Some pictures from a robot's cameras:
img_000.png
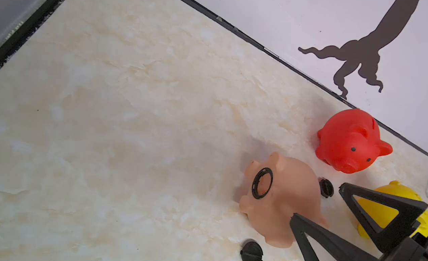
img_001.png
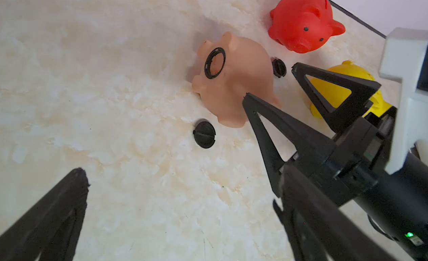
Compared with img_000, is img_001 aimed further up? No.
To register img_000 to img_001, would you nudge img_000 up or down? Up.
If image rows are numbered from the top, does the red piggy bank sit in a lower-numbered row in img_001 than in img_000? Yes.
